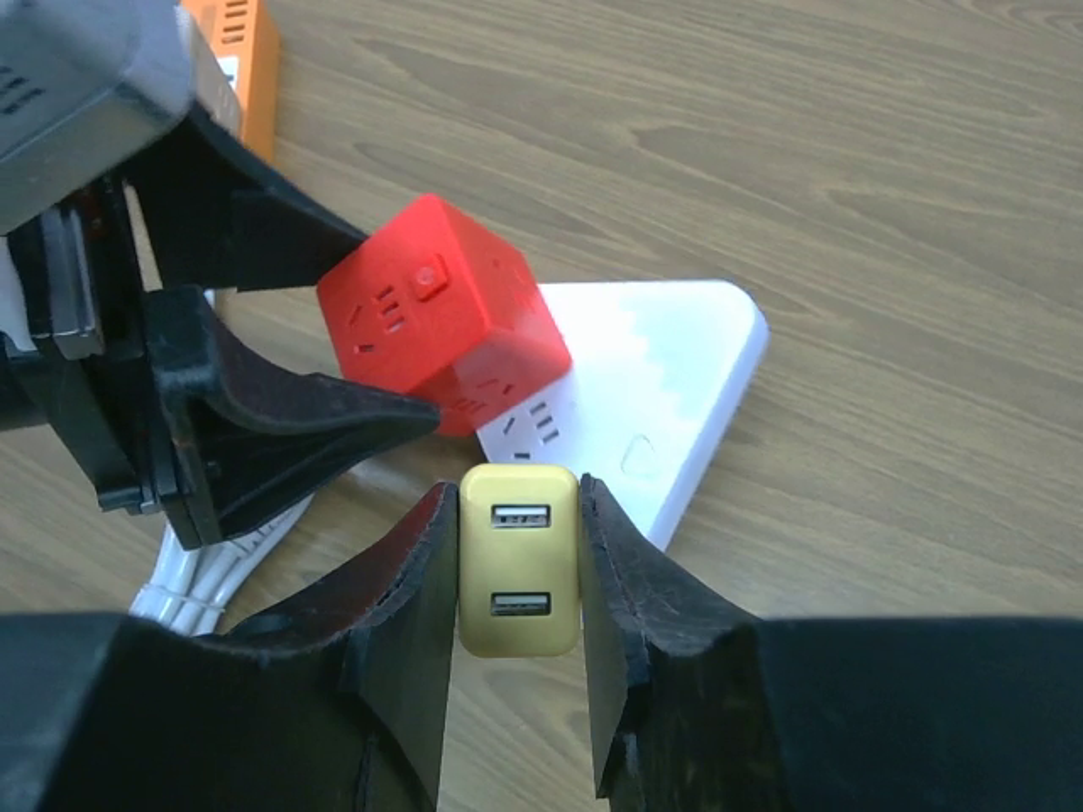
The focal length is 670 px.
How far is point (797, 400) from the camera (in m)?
0.296
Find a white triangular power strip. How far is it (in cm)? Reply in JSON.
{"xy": [667, 354], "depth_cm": 24.3}
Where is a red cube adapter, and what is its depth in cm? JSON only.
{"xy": [437, 317], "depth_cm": 21.4}
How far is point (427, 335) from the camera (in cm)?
21.5
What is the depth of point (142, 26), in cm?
8.8
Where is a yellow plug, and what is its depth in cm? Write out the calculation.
Position in the image: (516, 508)
Edge pixels: (519, 464), (519, 657)
Apparent size = 657 - 464 = 193 px
True size ≈ 3.9 cm
Distance = focal length · true size / apparent size = 670 · 3.9 / 193 = 13.5 cm
